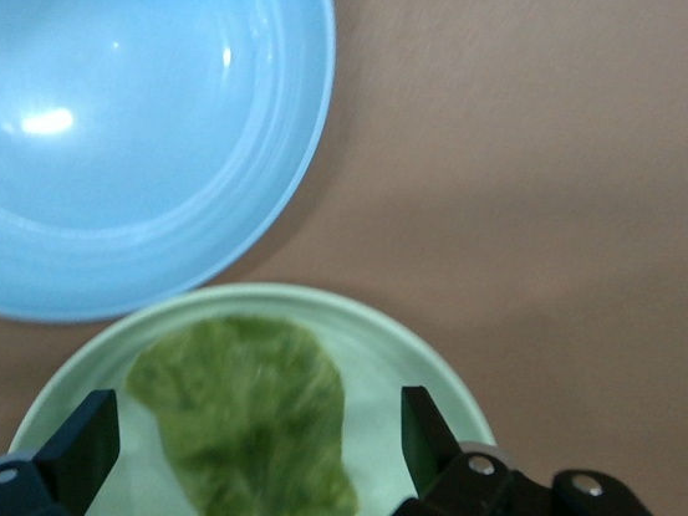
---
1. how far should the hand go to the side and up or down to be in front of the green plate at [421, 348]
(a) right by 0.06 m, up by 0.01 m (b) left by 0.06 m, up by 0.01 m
a
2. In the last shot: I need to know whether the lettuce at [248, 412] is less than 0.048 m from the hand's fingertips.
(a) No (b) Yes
b
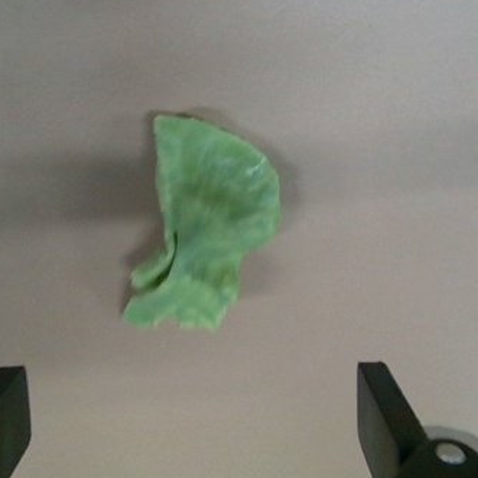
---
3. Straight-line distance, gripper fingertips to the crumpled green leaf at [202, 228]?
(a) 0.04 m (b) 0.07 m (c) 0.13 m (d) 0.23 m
c
